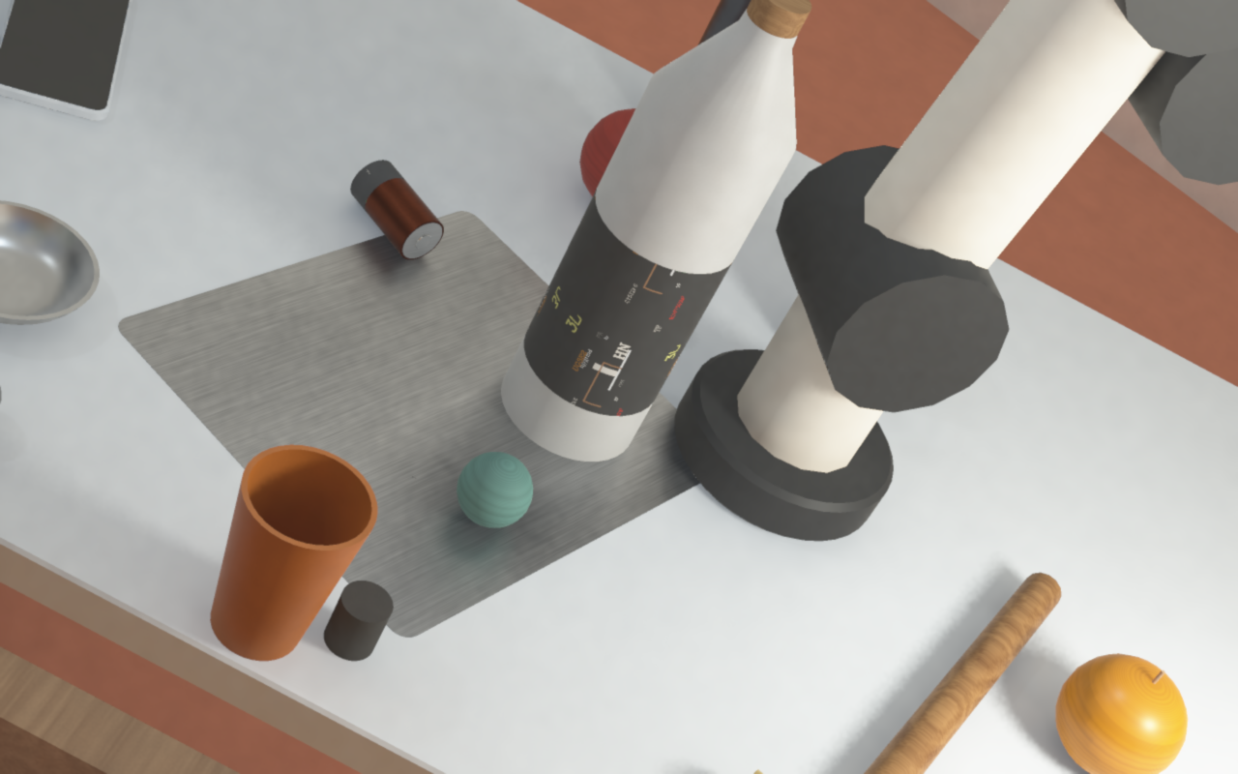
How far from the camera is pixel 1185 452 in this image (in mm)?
1433

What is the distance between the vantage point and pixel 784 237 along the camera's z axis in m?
1.153

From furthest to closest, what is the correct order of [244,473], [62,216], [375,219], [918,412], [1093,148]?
[1093,148] → [918,412] → [375,219] → [62,216] → [244,473]

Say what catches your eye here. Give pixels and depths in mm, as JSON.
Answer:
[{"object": "cup", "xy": [278, 567], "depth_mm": 901}, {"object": "bottle", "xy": [659, 236], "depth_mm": 1049}]

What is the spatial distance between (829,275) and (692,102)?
0.143m

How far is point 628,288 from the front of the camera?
107.4 cm

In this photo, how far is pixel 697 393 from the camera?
3.919ft

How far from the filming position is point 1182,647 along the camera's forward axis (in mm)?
1260

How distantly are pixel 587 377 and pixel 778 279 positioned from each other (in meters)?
0.309

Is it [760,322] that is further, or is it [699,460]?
[760,322]

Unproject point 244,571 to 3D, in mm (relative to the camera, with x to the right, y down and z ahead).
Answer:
(-178, 88, 914)

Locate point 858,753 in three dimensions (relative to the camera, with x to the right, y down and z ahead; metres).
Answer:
(0.134, 0.204, 1.074)

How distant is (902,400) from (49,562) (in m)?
0.487

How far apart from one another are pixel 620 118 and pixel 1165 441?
0.477 metres

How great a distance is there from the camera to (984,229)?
3.487ft

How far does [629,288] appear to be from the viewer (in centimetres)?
107.3

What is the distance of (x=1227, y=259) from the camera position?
3.184m

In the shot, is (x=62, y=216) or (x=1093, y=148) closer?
(x=62, y=216)
